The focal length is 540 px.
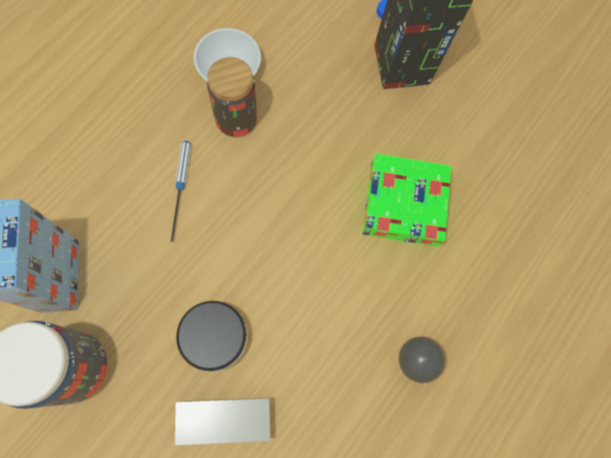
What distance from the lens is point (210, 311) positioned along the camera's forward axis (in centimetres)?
66.6

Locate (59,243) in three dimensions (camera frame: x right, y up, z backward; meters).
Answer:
(-0.293, -0.017, -0.647)

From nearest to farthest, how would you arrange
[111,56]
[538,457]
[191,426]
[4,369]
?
[4,369] → [191,426] → [538,457] → [111,56]

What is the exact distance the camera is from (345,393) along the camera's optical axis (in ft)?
2.24

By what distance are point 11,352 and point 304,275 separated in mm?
347

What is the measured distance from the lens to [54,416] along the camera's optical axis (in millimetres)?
657

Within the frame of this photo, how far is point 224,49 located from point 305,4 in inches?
5.87

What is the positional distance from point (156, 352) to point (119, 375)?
52mm

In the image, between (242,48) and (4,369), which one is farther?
(242,48)

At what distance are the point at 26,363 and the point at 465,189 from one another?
0.58 metres

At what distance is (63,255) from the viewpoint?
0.66 metres

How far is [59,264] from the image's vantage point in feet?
2.11

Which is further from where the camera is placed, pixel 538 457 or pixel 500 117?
pixel 500 117

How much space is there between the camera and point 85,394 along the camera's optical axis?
0.64 meters

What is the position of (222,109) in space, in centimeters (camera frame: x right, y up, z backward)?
(-10.5, 15.2, -69.1)

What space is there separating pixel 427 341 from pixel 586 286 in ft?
0.83

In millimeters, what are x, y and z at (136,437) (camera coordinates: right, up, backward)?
(-204, -251, -656)

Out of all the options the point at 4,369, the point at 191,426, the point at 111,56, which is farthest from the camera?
the point at 111,56

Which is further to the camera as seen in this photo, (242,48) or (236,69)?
(242,48)

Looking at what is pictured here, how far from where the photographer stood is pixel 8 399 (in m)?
0.53

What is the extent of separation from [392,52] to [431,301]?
0.34 metres

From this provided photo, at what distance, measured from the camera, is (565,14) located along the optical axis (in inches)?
33.73

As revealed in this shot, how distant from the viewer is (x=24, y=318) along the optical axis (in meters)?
0.69
